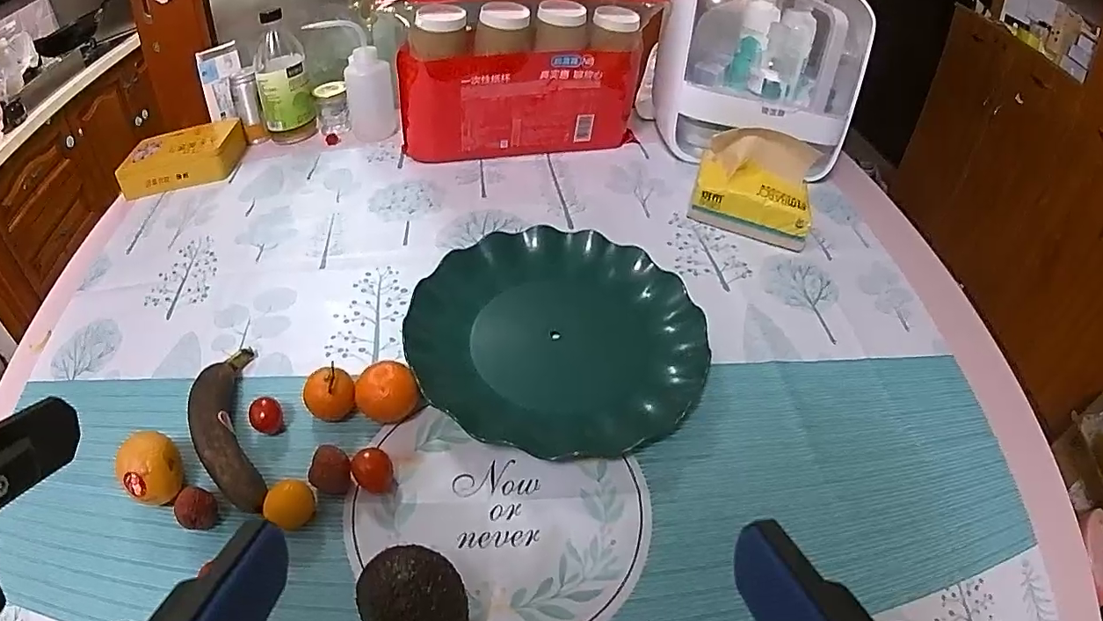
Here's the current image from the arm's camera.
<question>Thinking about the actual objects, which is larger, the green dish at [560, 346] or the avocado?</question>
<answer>the green dish</answer>
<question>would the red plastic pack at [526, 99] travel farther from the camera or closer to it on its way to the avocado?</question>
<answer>closer</answer>
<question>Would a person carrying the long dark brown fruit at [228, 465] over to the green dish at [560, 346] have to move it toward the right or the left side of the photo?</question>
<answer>right</answer>
